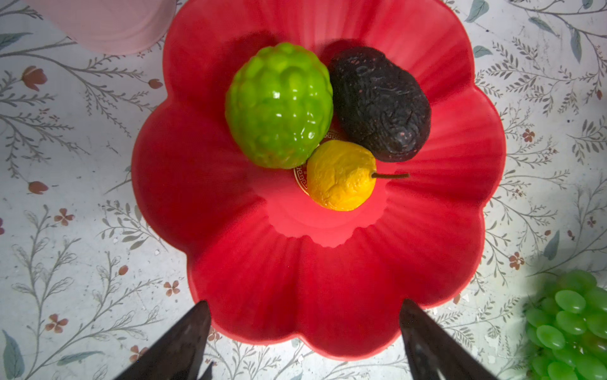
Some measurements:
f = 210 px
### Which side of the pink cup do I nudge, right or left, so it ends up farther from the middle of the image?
right

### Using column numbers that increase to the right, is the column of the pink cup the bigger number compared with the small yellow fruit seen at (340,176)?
no

